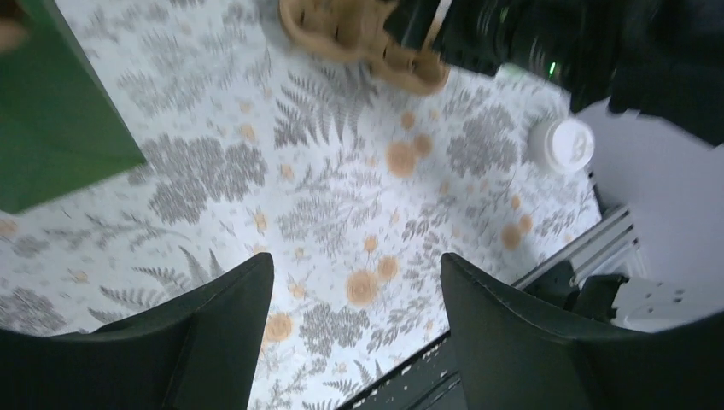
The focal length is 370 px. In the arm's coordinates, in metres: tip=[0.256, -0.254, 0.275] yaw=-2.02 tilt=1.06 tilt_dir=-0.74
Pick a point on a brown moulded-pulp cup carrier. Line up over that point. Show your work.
Brown moulded-pulp cup carrier: pixel (333, 27)
Going straight down, the gripper lands at: (243, 253)
Offset right in the picture ≈ 0.088 m
Offset up in the picture ≈ 0.269 m
Picture right, in the arm's axes = (cos(yaw), sin(yaw)) = (cos(-2.02), sin(-2.02)) = (-0.434, -0.901)
Picture up, in the arm's axes = (-sin(yaw), cos(yaw)) = (0.901, -0.434)
Move = offset right * picture right + offset up * picture up = 0.088 * (-0.434, -0.901) + 0.269 * (0.901, -0.434) = (0.204, -0.196) m
Target = tip + move = (0.256, -0.254) + (0.204, -0.196) = (0.460, -0.450) m
Distance to move = sqrt(0.204^2 + (-0.196)^2) = 0.283 m
Lined up before moving (within 0.02 m)? 0.283 >= 0.02, so no
